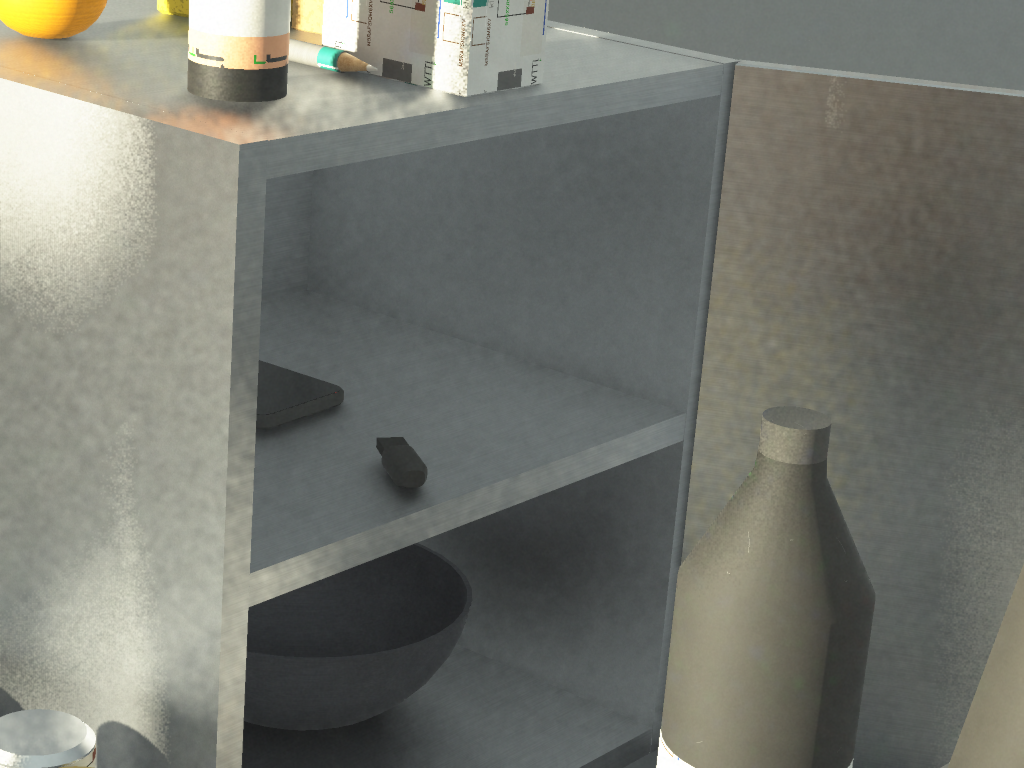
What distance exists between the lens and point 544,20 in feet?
3.574

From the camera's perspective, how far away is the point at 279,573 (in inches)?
40.08

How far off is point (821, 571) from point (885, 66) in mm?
2797

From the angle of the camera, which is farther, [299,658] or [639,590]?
[639,590]

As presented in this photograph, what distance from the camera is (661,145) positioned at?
4.041ft

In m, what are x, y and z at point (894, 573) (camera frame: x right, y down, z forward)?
(0.218, 0.108, 1.270)

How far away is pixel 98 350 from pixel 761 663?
328 mm

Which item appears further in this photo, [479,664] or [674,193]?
[479,664]

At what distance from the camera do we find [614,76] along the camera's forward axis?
1.137 meters

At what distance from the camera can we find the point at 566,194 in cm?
128.1

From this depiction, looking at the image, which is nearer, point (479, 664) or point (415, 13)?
point (415, 13)

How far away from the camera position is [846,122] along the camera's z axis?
1198 millimetres

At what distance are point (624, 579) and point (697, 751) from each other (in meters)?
0.332

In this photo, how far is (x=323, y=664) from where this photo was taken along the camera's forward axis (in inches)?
47.77

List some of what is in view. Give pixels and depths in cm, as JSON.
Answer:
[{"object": "plug", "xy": [401, 462], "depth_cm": 111.2}]

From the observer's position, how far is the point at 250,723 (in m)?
1.288

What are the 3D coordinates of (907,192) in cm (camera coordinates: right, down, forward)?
(21.3, -10.3, 120.3)

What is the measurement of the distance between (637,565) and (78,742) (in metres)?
0.403
